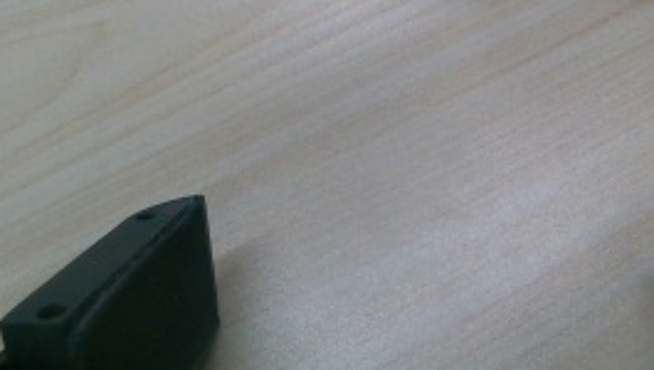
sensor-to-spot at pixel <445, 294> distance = 10 centimetres.
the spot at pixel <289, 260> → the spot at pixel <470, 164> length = 4 centimetres.
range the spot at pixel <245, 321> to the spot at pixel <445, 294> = 4 centimetres.
